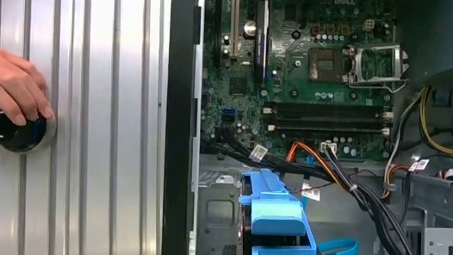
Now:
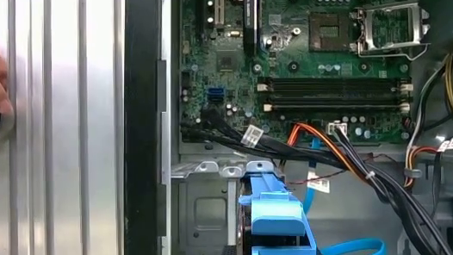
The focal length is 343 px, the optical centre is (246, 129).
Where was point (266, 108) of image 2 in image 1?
[270, 128]
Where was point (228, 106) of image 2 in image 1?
[238, 124]
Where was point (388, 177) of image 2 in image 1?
[368, 189]
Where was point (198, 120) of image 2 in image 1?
[212, 135]
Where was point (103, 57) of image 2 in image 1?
[133, 77]
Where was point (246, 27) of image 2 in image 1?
[257, 64]
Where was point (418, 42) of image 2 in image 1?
[398, 78]
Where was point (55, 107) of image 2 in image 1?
[90, 118]
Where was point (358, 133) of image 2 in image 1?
[346, 151]
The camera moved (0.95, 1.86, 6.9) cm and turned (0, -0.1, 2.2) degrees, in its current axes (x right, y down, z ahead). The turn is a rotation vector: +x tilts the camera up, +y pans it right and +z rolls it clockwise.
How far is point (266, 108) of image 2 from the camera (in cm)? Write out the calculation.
In image 1: (270, 128)
Lens distortion: small
With the camera's turn undone = (270, 128) rotated by (0, 0.1, -2.2) degrees = (271, 127)
Shift in y = 127 - 108 = 19 px
Pixels from centre = 127 - 129 = -2 px
Depth = (focal length · move down - pixels from centre · move ahead) / shift = (343 · 1.86 - (-2) · 6.9) / 19 = (637.98 - (-13.8)) / 19 = 651.78 / 19 = 34.3 cm
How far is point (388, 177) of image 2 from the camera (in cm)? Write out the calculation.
In image 1: (368, 189)
Lens distortion: small
With the camera's turn undone = (368, 189) rotated by (0, 0.1, -2.2) degrees = (371, 184)
Shift in x = 371 - 388 = -17 px
Pixels from centre = 371 - 246 = 125 px
Depth = (focal length · move right - pixels from centre · move ahead) / shift = (343 · 0.95 - 125 · 6.9) / (-17) = (325.85 - 862.5) / (-17) = -536.65 / (-17) = 31.6 cm
